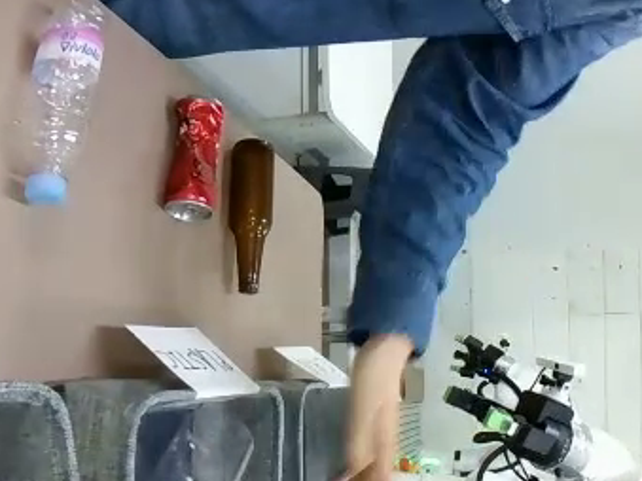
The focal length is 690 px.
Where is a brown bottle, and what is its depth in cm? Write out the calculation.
Position in the image: (252, 195)
Endpoints: (246, 292), (254, 139)
Size in pixels = sqrt((254 - 246)**2 + (292 - 139)**2) = 153 px
True size ~ 19.7 cm
Depth = focal length * true size / size in pixels = 690 * 19.7 / 153 = 88.8 cm
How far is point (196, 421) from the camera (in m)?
0.713
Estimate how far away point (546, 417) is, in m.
0.888
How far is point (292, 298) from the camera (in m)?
1.054
